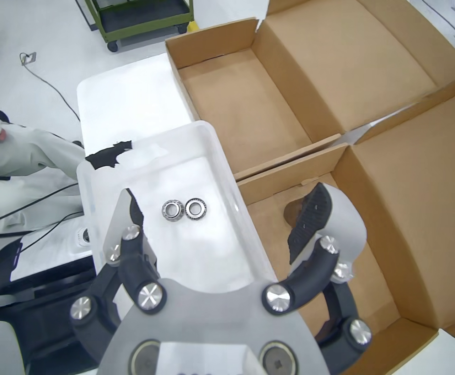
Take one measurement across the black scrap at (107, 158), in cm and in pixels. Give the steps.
Real span ≈ 6.1 cm
Opposite edges: (92, 165), (132, 148)
Span in the image = √((132 − 92)² + (165 − 148)²) = 43 px
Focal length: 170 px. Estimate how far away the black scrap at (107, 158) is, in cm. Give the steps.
Depth = focal length × real span / span in the image = 170 × 6.1 / 43 = 24.1 cm
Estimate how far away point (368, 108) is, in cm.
26.9
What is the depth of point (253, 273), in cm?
27.2
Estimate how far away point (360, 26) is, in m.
0.293
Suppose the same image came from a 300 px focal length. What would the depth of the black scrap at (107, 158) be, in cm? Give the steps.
Depth = focal length × real span / span in the image = 300 × 6.1 / 43 = 42.6 cm
